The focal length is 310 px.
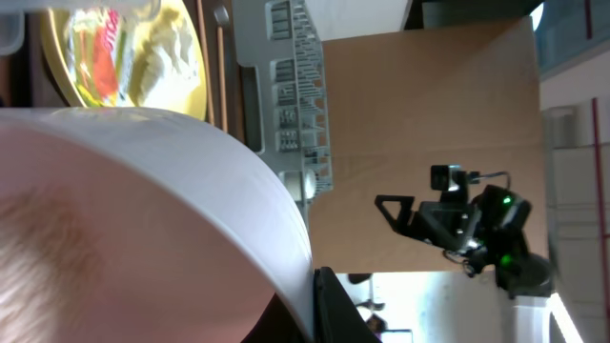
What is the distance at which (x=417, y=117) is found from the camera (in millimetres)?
1026

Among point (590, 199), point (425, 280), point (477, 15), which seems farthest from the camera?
point (425, 280)

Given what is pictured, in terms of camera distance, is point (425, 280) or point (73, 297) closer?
point (73, 297)

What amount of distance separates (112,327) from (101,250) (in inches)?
1.21

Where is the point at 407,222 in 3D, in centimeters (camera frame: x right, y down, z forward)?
(16.2, 8.2, 50.1)

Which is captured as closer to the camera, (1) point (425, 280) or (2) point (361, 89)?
(2) point (361, 89)

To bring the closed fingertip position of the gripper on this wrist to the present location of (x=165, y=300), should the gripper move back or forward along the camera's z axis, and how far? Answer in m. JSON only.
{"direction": "forward", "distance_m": 0.036}

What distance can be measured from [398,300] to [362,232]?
251.3cm

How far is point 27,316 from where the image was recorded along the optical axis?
0.106 metres

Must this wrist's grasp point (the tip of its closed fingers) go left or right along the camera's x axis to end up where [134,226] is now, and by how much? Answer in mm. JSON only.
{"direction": "left", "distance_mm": 70}

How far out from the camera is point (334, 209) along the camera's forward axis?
108.5 cm

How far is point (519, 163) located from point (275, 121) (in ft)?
2.830

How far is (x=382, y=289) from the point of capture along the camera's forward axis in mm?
3214

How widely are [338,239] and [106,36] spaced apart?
3.144 feet

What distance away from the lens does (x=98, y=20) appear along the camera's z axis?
22.0cm

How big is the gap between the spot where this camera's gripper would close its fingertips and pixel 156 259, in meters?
0.073

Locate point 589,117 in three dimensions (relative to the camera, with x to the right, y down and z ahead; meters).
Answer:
(2.289, -0.442, 2.488)

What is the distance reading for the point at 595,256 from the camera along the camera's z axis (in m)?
2.593

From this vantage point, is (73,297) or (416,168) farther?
(416,168)

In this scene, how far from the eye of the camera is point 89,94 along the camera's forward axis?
21.6 cm

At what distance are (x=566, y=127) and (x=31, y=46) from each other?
330.4cm

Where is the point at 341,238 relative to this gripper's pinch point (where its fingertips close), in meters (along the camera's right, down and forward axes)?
(0.120, 0.199, 0.989)

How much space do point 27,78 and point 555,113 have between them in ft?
10.755

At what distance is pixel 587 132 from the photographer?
8.183 feet

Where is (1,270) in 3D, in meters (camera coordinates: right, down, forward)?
(-0.103, 0.033, 0.103)

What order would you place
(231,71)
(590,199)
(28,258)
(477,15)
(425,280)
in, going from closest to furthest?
(28,258) < (231,71) < (477,15) < (590,199) < (425,280)

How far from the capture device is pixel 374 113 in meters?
1.049
